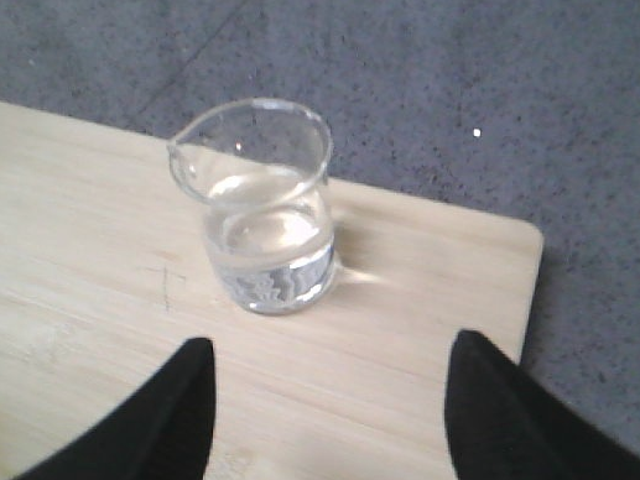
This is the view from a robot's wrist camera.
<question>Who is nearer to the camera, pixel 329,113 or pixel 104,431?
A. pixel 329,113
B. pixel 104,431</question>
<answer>B.</answer>
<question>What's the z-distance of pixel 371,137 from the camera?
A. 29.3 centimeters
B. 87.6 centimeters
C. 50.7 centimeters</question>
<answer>A.</answer>
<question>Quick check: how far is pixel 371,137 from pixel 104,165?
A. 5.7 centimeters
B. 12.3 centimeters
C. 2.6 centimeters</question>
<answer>B.</answer>
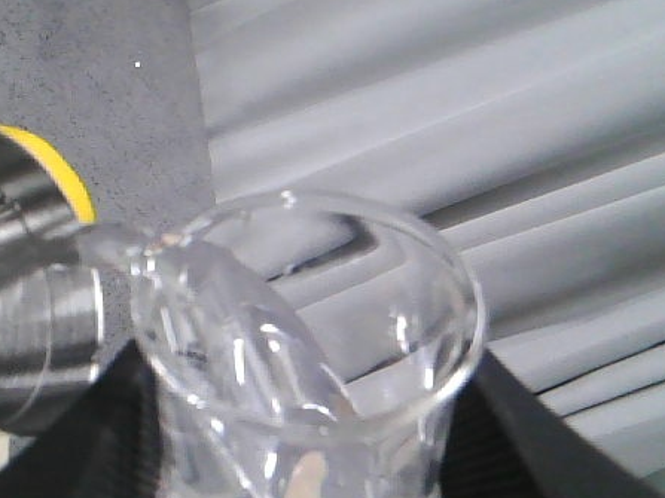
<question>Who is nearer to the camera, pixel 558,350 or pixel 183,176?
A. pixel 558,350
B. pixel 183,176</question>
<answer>A.</answer>
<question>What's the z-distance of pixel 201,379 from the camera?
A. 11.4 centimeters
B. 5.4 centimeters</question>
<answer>A.</answer>
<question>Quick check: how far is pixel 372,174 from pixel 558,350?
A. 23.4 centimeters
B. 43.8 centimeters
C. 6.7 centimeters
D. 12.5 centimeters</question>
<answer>A.</answer>
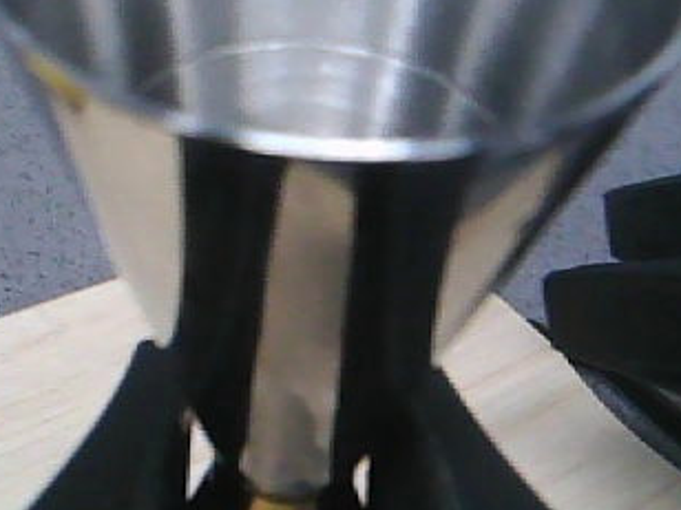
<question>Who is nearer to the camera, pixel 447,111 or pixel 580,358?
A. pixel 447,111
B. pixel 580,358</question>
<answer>A.</answer>
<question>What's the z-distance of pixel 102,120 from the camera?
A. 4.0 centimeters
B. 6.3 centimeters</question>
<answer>B.</answer>
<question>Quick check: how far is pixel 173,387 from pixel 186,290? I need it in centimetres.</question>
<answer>2.1 centimeters</answer>
